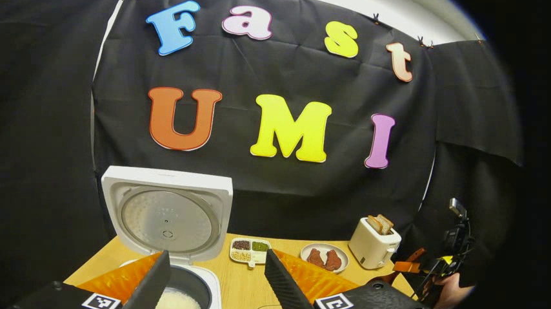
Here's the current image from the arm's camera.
Please report the distance between the lens and point (145, 198).
A: 0.47 m
B: 0.28 m

B

If I'm looking through this camera, how far away is point (391, 206)?
A: 1.73 m
B: 0.89 m

B

Tell me the distance from the viewpoint to point (73, 227).
A: 0.72 m
B: 0.51 m
C: 0.36 m
D: 1.01 m

B

In this picture, how far from the camera is point (381, 164)?
A: 1.72 m
B: 0.46 m
C: 0.89 m
D: 0.23 m

C

What distance is point (257, 141) from the camera at?
A: 0.85 m
B: 1.60 m
C: 3.02 m

A

Along the viewing direction, how far away is point (195, 20)?
A: 0.72 m
B: 0.44 m

A

So how far away from us is point (197, 43) in this picture?
A: 0.35 m
B: 0.75 m

B

